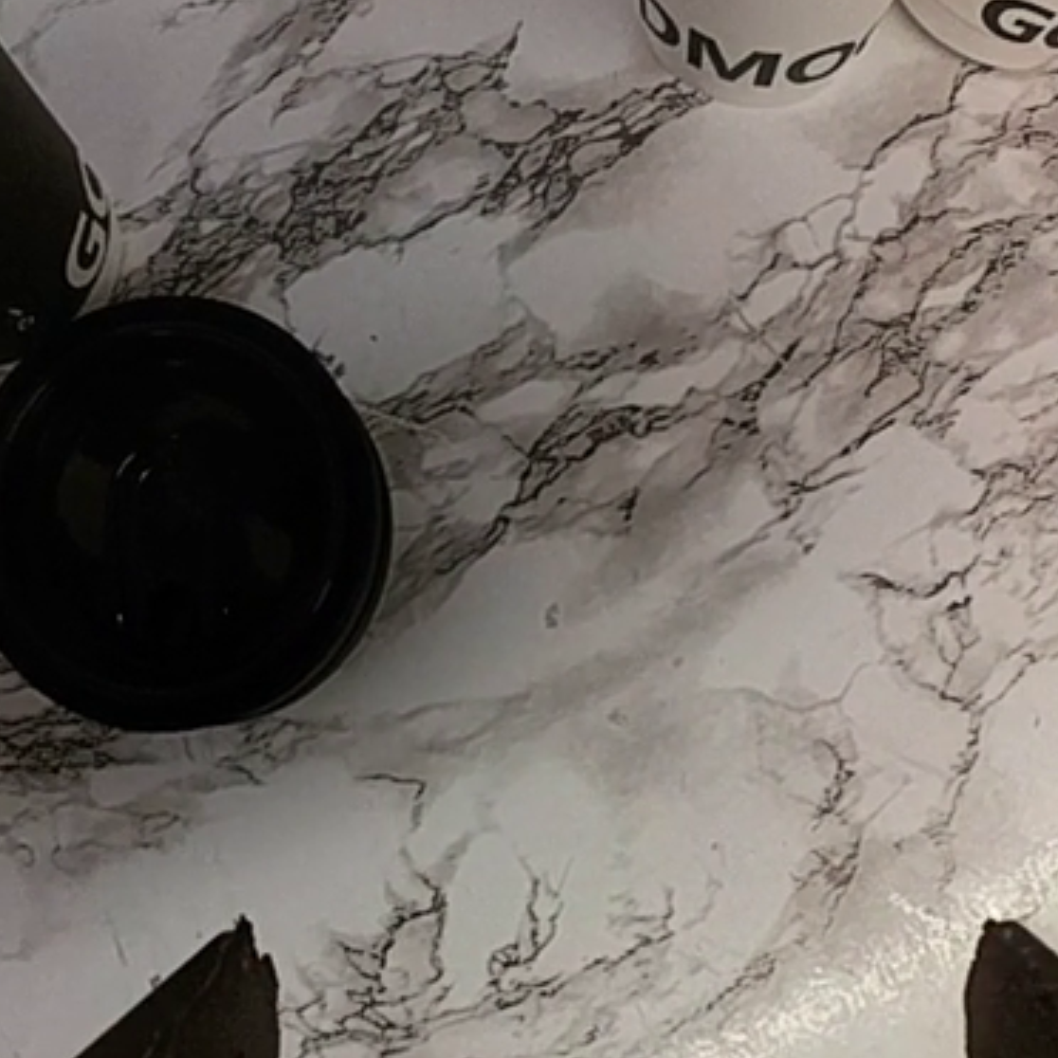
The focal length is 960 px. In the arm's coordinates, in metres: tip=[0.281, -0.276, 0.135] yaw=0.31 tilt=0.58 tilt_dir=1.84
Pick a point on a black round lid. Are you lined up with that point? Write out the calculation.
Black round lid: at (172, 487)
Going straight down, the gripper lands at: (607, 800)
Gap right in the image ≈ -0.092 m
Gap up in the image ≈ 0.070 m
Image right, in the arm's axes = (cos(yaw), sin(yaw)) = (cos(0.31), sin(0.31)) = (0.952, 0.305)
Image up, in the arm's axes = (-sin(yaw), cos(yaw)) = (-0.305, 0.952)
Move = gap right * image right + gap up * image up = -0.092 * (0.952, 0.305) + 0.070 * (-0.305, 0.952) = (-0.109, 0.039) m
Target = tip + move = (0.281, -0.276) + (-0.109, 0.039) = (0.172, -0.237) m
Distance to move = sqrt((-0.109)^2 + 0.039^2) = 0.116 m
Lined up (within 0.02 m)? 0.116 >= 0.02, so no
